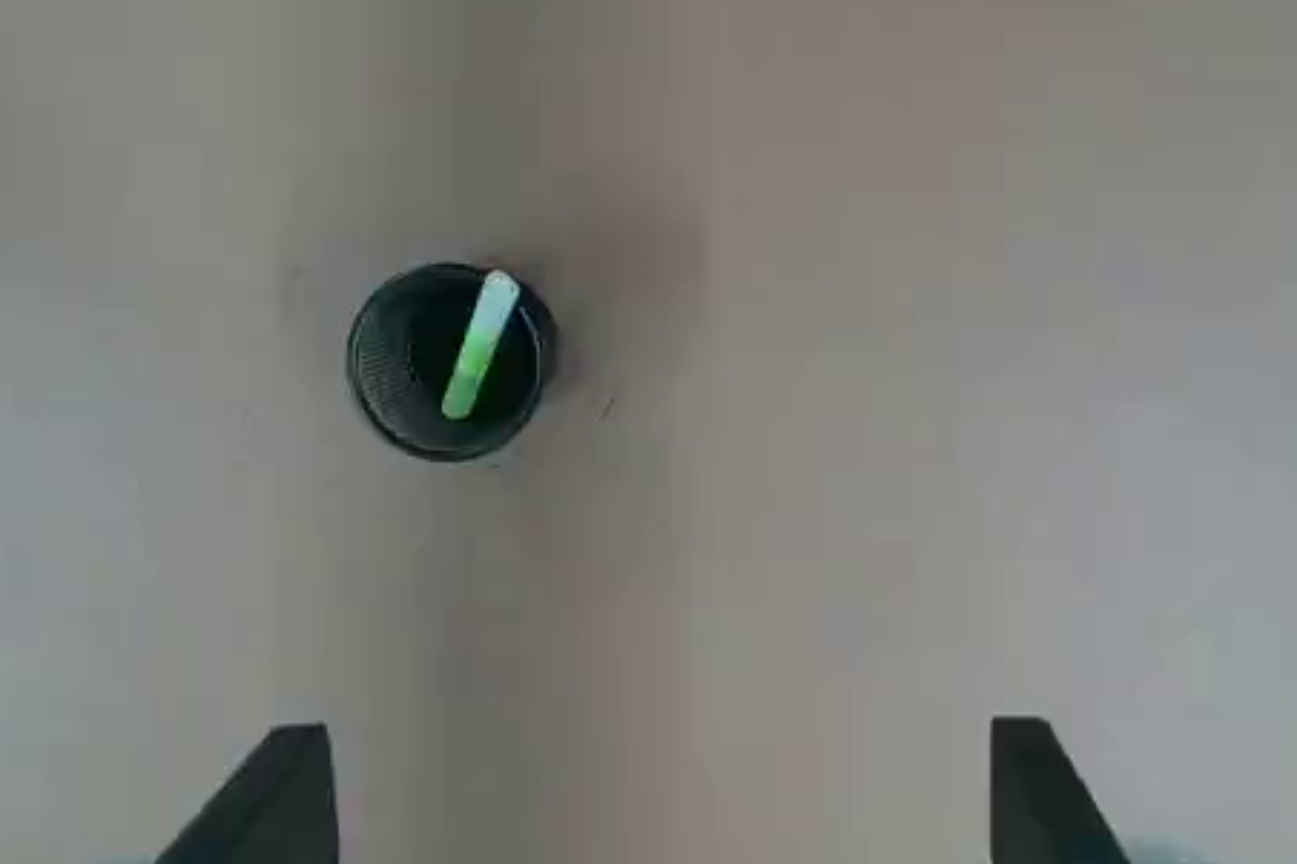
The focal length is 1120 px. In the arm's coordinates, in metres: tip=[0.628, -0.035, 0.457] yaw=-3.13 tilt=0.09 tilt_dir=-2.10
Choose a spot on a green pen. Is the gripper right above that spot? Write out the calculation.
Green pen: at (494, 302)
Where the gripper would land: (681, 404)
Gap right in the picture ≈ -0.082 m
Gap up in the picture ≈ 0.057 m
Picture right, in the arm's axes = (cos(yaw), sin(yaw)) = (cos(-3.13), sin(-3.13)) = (-1.000, -0.012)
Picture up, in the arm's axes = (-sin(yaw), cos(yaw)) = (0.012, -1.000)
Move = gap right × picture right + gap up × picture up = -0.082 × (-1.000, -0.012) + 0.057 × (0.012, -1.000) = (0.083, -0.056) m
New position = tip + move = (0.628, -0.035) + (0.083, -0.056) = (0.711, -0.091) m
Length of the move = √(0.083² + (-0.056)²) = 0.100 m
Lined up (within 0.02 m)? 0.100 ≥ 0.02, so no
